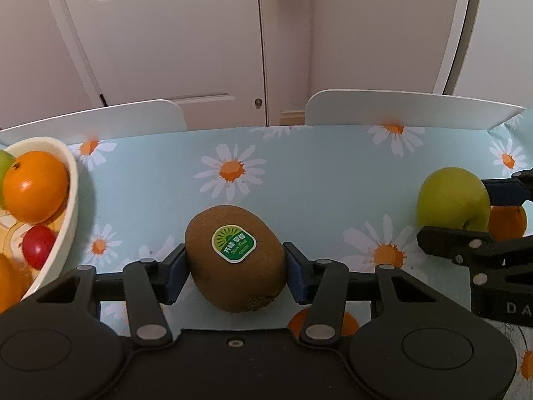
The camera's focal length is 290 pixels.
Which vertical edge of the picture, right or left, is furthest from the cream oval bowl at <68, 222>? Right
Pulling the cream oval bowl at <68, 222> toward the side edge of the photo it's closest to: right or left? Left
